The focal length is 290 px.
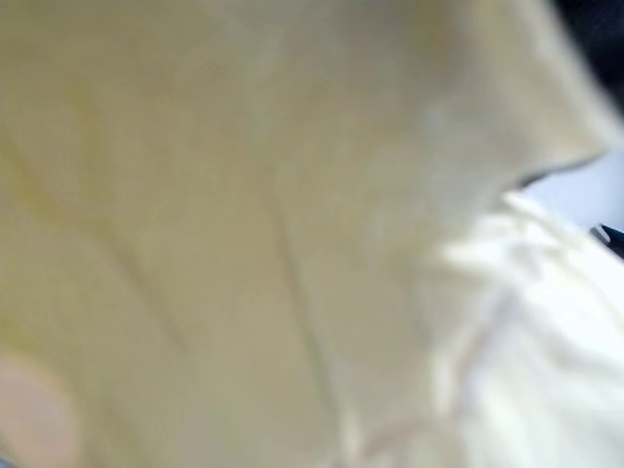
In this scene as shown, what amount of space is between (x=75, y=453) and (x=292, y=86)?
0.175 metres

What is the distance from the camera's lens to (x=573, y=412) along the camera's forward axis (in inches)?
5.47

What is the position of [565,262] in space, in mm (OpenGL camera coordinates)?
(130, -11, -156)

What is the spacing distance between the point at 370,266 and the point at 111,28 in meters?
0.146

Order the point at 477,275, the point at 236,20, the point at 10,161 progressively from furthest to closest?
the point at 477,275 → the point at 236,20 → the point at 10,161

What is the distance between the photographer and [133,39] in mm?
111

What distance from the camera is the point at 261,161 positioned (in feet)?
0.449

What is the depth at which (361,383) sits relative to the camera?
5.32 inches

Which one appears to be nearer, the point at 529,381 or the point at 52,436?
the point at 52,436

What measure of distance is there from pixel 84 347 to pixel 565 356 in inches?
8.91

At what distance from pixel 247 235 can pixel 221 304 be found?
0.111ft

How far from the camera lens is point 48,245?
11.8cm

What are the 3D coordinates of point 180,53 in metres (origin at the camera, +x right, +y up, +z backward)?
(-0.055, 0.074, -0.116)

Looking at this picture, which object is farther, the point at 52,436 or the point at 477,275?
the point at 477,275

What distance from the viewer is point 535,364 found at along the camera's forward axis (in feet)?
0.519

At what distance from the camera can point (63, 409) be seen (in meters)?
0.114

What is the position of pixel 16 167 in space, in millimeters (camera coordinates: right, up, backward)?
(-115, 28, -110)

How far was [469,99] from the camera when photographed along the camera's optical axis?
15.9 cm

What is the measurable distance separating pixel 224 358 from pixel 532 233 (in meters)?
0.168

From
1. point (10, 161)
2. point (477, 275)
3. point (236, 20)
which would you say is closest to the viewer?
point (10, 161)

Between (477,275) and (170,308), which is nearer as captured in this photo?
(170,308)

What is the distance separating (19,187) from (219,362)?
0.104 metres

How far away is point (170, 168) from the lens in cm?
12.5
